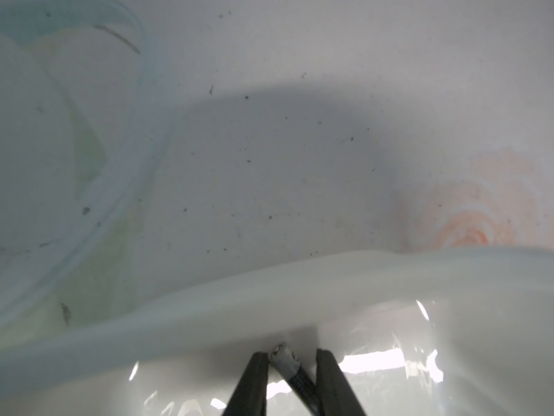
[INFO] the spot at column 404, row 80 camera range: 9.1 cm
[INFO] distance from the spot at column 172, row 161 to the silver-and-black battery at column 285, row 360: 8.5 cm
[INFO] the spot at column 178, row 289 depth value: 9.5 cm
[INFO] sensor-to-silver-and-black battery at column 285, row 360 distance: 9.0 cm
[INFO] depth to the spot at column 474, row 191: 9.1 cm
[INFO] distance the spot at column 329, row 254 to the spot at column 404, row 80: 7.1 cm
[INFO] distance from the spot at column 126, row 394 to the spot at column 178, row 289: 4.8 cm
